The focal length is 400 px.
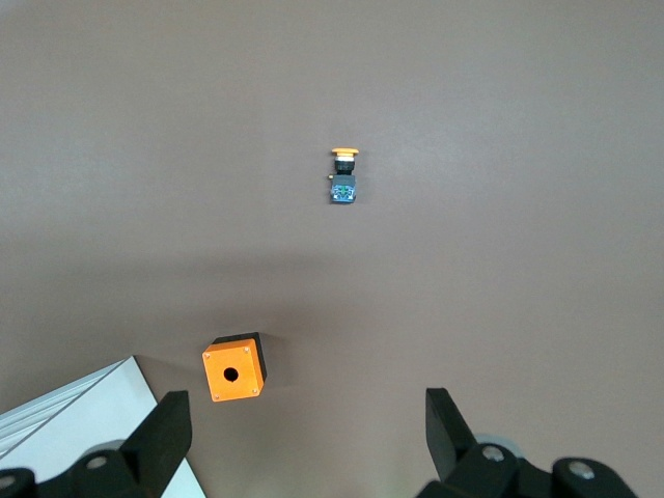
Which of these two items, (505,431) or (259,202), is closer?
(259,202)

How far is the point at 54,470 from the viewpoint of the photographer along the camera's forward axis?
42.8 cm

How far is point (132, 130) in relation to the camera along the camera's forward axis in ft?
1.969

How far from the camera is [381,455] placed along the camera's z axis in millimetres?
663

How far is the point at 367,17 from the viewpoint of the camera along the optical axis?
22.32 inches

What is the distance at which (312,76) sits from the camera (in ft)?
1.909

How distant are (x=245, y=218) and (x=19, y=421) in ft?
1.311

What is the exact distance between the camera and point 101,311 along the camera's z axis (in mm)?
639

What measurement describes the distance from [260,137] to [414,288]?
32.7cm

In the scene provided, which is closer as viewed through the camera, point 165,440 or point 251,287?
point 165,440

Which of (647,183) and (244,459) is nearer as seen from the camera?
(647,183)

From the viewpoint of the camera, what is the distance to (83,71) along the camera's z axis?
1.930 ft

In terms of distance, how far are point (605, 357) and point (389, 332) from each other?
0.344 meters

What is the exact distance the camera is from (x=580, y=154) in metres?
0.587

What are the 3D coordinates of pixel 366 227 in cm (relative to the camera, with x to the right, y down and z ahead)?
(4.9, -3.5, 61.2)

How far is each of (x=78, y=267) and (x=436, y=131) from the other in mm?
592

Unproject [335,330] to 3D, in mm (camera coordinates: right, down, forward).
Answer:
(2, 126, 635)

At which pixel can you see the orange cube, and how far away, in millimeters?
[233,369], 595 millimeters
